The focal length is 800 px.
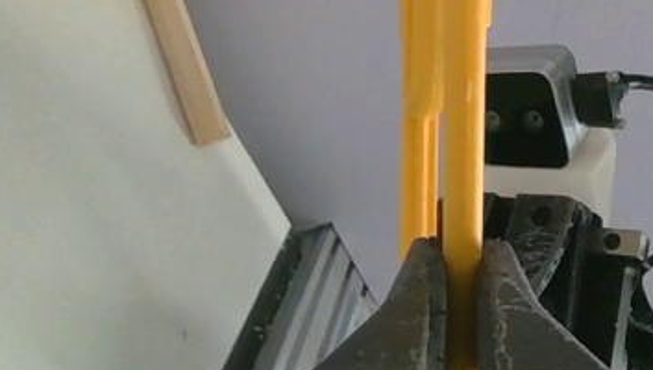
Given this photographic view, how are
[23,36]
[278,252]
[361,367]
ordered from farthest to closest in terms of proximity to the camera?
[278,252], [23,36], [361,367]

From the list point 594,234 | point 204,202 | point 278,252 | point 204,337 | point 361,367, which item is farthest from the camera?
point 278,252

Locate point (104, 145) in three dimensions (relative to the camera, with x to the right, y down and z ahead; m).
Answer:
(-0.134, -0.025, 0.526)

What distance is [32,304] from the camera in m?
0.436

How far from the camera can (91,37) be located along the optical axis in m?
0.550

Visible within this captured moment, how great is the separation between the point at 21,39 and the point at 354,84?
0.281 meters

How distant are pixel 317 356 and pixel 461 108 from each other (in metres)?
0.573

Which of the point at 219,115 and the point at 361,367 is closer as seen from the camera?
the point at 361,367

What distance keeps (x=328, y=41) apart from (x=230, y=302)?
233 millimetres

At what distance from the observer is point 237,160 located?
2.183 ft

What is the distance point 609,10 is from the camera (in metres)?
0.610

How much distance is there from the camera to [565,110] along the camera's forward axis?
0.278 m

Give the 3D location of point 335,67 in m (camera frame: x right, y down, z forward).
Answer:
(0.010, -0.101, 0.688)

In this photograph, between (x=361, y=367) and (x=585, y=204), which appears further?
(x=585, y=204)

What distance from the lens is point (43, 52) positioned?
0.505m

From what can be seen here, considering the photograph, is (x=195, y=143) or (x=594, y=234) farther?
(x=195, y=143)

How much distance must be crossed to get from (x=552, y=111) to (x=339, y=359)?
0.675 ft

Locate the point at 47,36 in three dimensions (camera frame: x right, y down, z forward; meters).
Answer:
(-0.164, -0.090, 0.513)

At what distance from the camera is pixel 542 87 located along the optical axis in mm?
274

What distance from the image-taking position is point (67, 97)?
1.671ft

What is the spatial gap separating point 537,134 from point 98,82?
342mm

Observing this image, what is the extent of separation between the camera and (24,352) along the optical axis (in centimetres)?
42.2

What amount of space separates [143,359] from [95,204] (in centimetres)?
9.5
